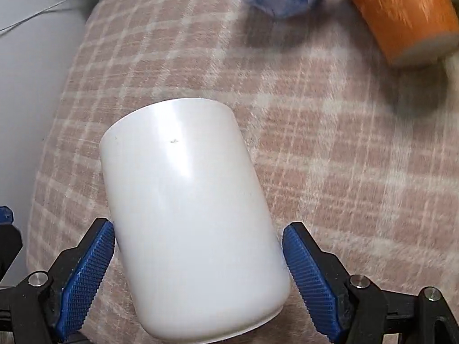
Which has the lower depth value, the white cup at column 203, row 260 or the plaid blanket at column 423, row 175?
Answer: The white cup
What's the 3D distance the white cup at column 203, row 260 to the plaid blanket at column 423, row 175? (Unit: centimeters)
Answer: 12.7 cm
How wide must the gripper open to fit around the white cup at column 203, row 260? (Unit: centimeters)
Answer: 6.2 cm
